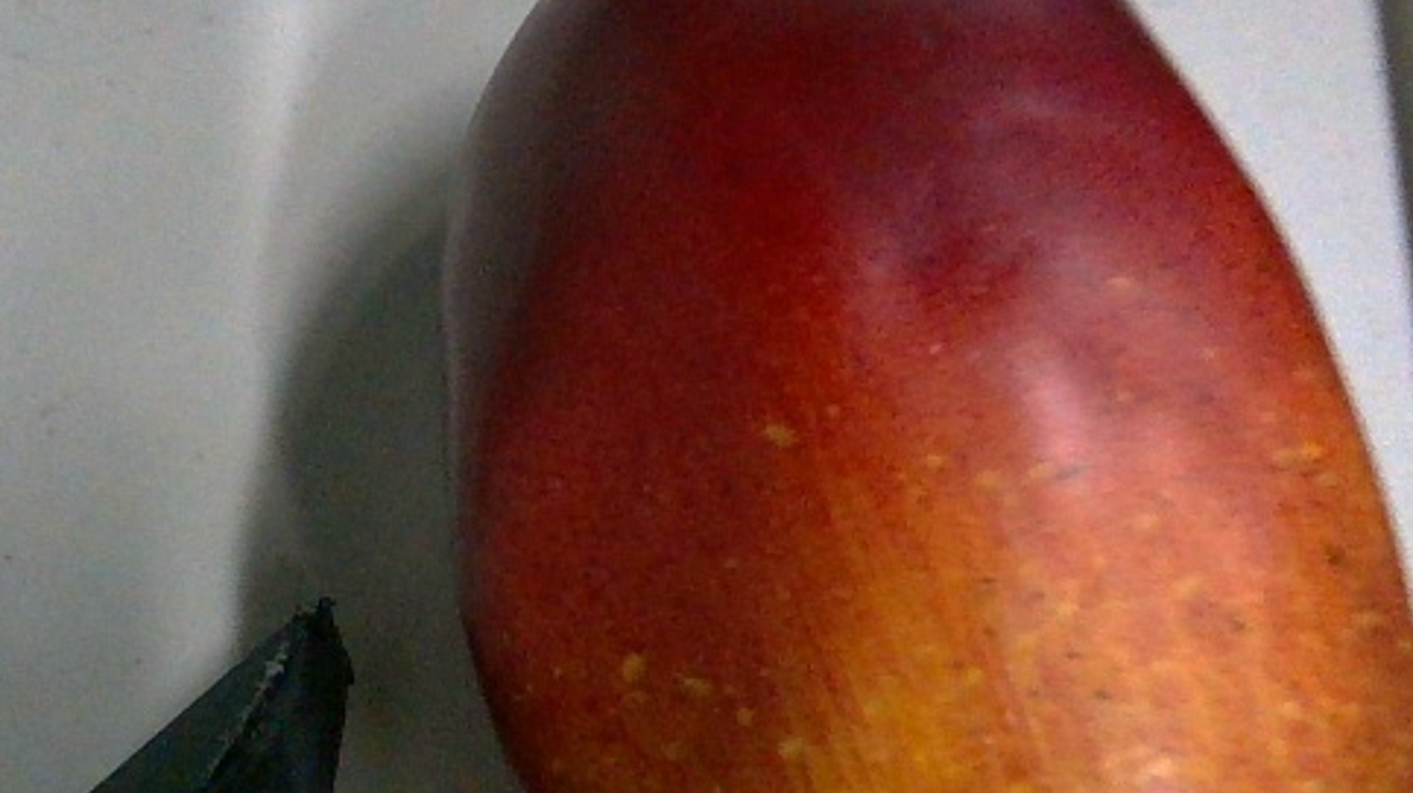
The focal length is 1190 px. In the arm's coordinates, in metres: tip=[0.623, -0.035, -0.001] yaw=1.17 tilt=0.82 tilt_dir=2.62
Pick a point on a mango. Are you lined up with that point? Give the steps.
Mango: at (946, 481)
Spot straight below the gripper: (812, 625)
Offset right in the image ≈ -0.002 m
Offset up in the image ≈ 0.005 m
Image right, in the arm's axes = (cos(yaw), sin(yaw)) = (cos(1.17), sin(1.17)) = (0.390, 0.921)
Image up, in the arm's axes = (-sin(yaw), cos(yaw)) = (-0.921, 0.390)
Move = offset right · image right + offset up · image up = -0.002 · (0.390, 0.921) + 0.005 · (-0.921, 0.390) = (-0.005, 0.000) m
Target = tip + move = (0.623, -0.035) + (-0.005, 0.000) = (0.618, -0.035) m
Length of the move = √((-0.005)² + 0.000²) = 0.005 m
Lined up (within 0.02 m)? 0.005 < 0.02, so yes
